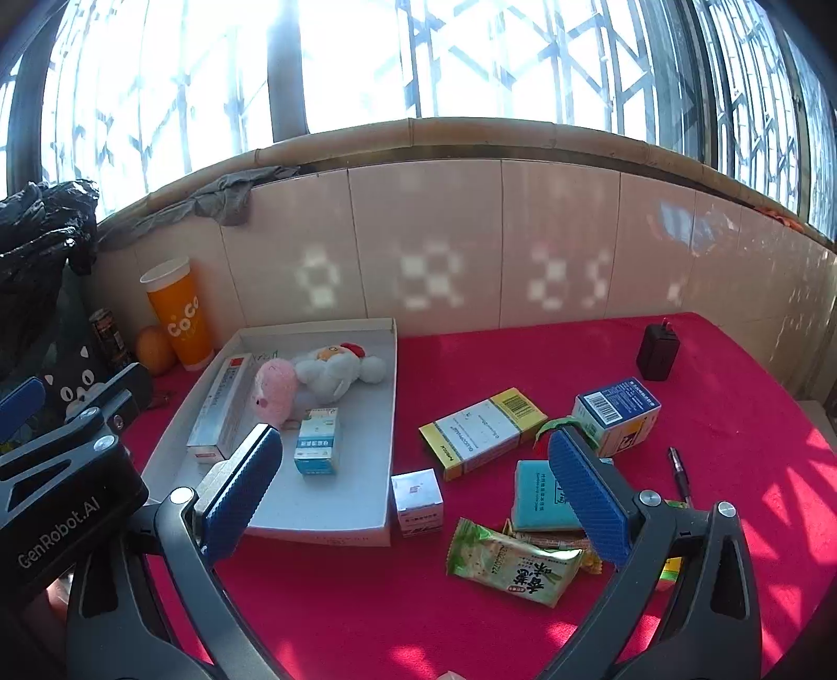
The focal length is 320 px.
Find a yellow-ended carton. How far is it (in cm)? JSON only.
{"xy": [469, 438], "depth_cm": 28.4}
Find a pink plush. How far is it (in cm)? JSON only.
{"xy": [274, 386], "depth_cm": 30.8}
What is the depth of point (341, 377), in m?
0.33
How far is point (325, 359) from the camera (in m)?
0.34
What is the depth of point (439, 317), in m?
0.47
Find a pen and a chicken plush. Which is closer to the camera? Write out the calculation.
Pen: at (673, 456), depth ~ 23.2 cm
Chicken plush: at (329, 371), depth ~ 32.9 cm
Compare the depths: 23.2 < 32.9
Answer: pen
